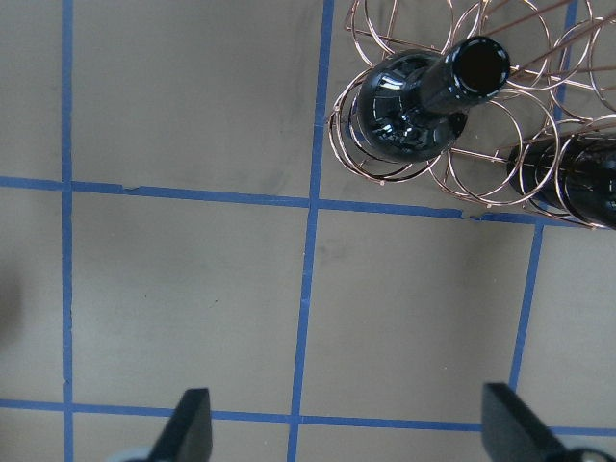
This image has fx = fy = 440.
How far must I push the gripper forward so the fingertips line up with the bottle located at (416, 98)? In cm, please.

It's 10 cm.

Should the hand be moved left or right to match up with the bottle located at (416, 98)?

Right.

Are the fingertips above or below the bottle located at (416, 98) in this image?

In the image, the fingertips are below the bottle located at (416, 98).

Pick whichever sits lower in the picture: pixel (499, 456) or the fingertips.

Pixel (499, 456) is lower in the picture.

